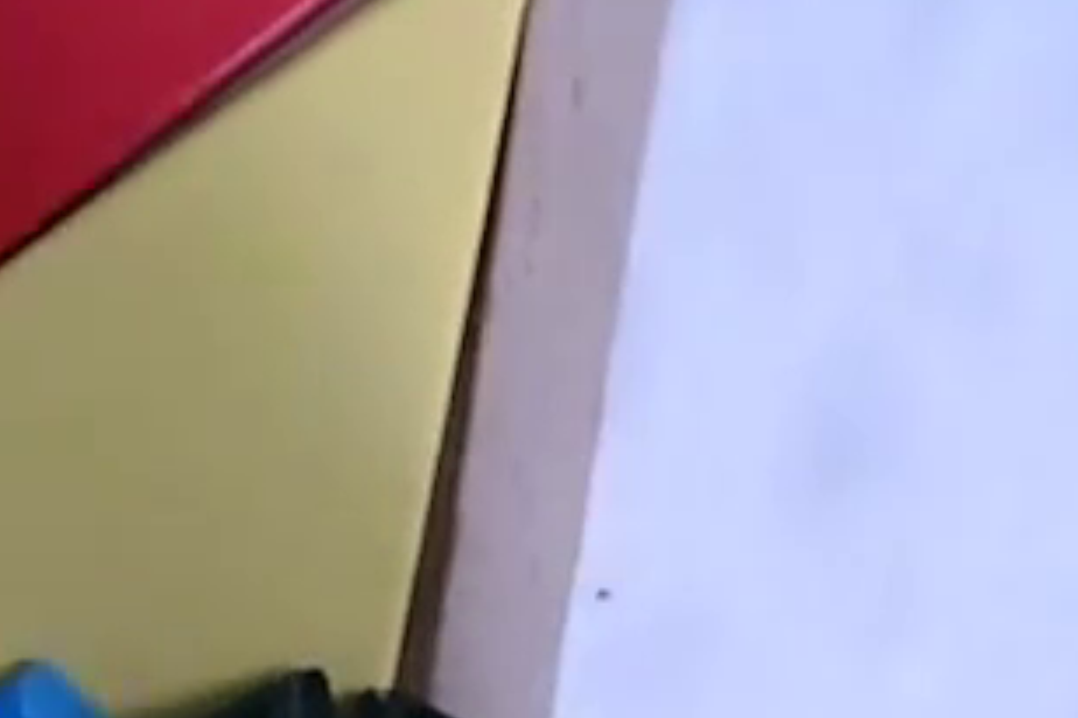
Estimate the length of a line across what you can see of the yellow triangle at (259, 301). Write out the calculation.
Actual size ≈ 3.2 cm
Edges: (155, 159), (421, 523)
Size in pixels = sqrt((421 - 155)^2 + (523 - 159)^2) = 451 px
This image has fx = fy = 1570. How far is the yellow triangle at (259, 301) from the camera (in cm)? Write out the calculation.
Depth = focal length * actual size / size in pixels = 1570 * 3.2 / 451 = 11.1 cm
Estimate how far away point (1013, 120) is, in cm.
11.7
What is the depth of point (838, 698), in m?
0.127
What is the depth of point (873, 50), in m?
0.116
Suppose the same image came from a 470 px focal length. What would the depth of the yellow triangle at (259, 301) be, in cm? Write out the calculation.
Depth = focal length * actual size / size in pixels = 470 * 3.2 / 451 = 3.3 cm
